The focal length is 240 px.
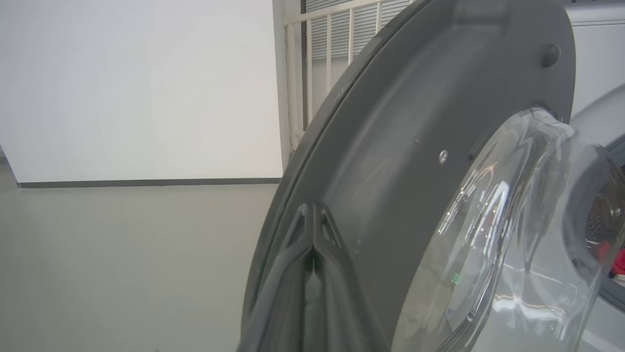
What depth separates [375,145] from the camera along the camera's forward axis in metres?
0.107

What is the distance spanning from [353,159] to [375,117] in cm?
2.1

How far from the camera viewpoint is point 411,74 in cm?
11.0

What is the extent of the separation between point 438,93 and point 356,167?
55 mm

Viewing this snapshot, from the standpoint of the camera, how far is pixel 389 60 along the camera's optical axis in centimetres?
10.5

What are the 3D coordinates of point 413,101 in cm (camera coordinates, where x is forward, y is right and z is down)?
(11.0, 4.7, -3.2)

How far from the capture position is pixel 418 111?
11.1cm

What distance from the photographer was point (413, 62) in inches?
4.34

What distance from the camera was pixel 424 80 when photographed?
112 mm

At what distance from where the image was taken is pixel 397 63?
10.7 centimetres

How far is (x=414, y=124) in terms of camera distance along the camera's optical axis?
0.111m

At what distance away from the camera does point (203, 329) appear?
1.916 ft

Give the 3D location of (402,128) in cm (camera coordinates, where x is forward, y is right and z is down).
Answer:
(11.0, 4.1, -1.9)

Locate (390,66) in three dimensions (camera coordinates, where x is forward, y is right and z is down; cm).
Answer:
(10.6, 3.5, -4.6)

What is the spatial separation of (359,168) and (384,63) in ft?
0.157
